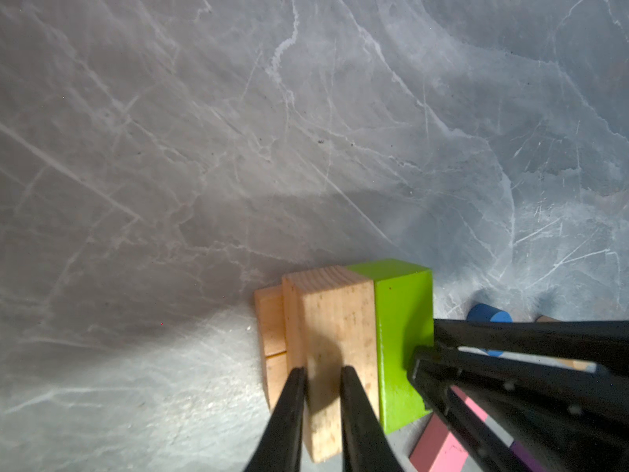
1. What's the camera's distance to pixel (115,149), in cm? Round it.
Around 10 centimetres
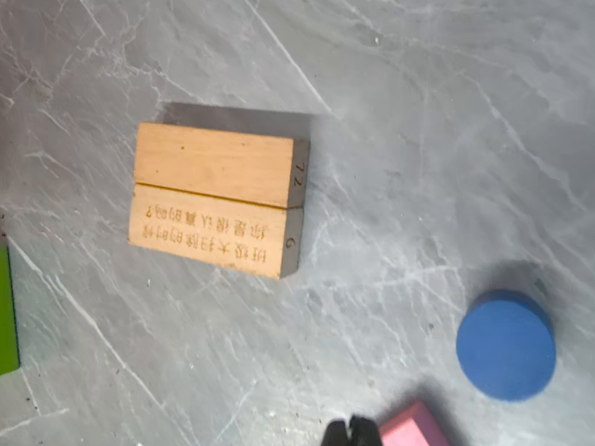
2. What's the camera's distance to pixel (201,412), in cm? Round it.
Around 22 centimetres
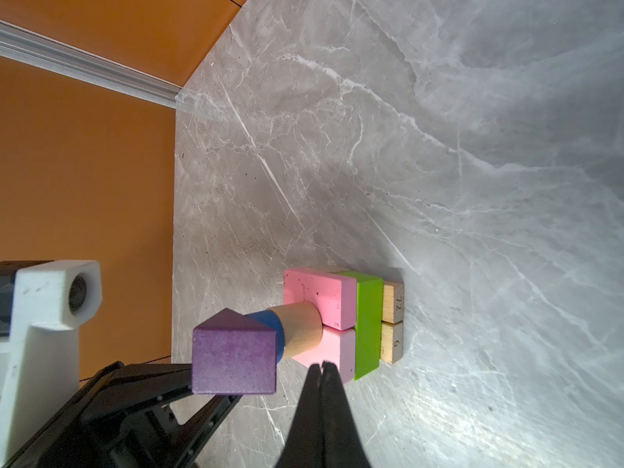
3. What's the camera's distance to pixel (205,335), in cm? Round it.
Around 13 centimetres
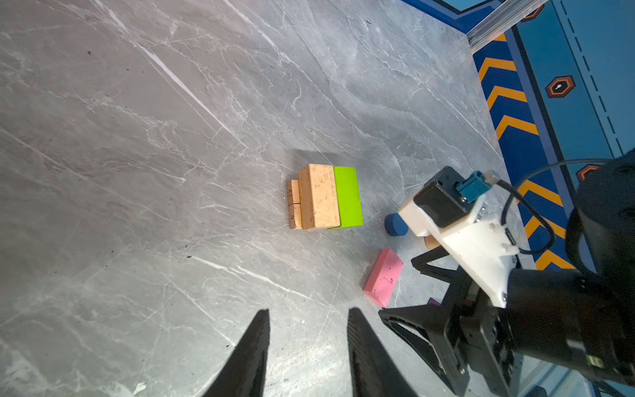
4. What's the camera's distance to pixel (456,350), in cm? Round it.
Around 16 centimetres
